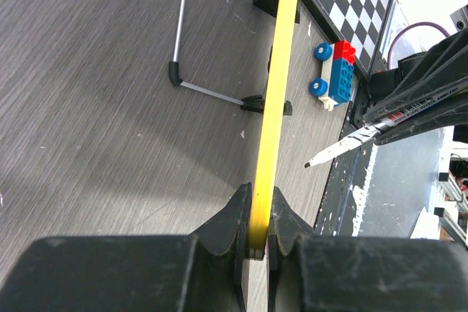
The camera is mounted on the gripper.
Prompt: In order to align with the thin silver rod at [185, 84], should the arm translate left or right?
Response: left

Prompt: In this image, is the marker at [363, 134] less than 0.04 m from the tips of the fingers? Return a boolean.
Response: false

